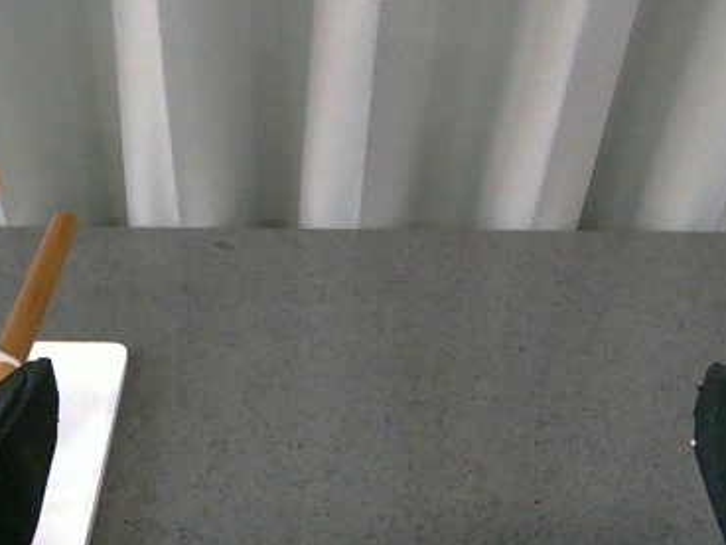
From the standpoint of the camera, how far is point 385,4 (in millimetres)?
561

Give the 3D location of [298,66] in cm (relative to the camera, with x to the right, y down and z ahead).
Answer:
(-5.1, -16.2, 61.1)

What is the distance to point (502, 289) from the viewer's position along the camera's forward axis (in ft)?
2.009

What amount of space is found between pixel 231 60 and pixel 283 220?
0.160 meters

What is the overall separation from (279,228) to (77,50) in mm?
217

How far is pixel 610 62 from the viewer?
61.9 centimetres

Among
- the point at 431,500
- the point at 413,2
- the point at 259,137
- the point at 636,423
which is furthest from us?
the point at 259,137

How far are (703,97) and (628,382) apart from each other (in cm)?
26.8

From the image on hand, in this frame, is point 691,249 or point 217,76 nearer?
point 217,76

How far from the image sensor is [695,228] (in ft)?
2.361

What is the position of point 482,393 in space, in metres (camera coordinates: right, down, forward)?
(0.075, 0.076, 0.511)

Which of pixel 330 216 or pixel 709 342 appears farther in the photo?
pixel 330 216

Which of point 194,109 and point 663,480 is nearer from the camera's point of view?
point 663,480

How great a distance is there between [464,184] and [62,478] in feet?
1.411

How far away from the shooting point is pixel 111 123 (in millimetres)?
632

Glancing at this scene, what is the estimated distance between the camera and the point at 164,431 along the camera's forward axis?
1.506 feet

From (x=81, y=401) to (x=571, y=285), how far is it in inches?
14.66

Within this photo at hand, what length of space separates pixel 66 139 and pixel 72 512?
13.45 inches

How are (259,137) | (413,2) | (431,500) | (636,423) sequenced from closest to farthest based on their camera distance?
(431,500)
(636,423)
(413,2)
(259,137)

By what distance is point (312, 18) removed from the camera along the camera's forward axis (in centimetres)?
57.9

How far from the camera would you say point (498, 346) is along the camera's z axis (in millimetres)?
553

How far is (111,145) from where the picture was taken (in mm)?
646

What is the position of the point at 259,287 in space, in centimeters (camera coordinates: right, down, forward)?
(-7.8, 1.1, 58.7)
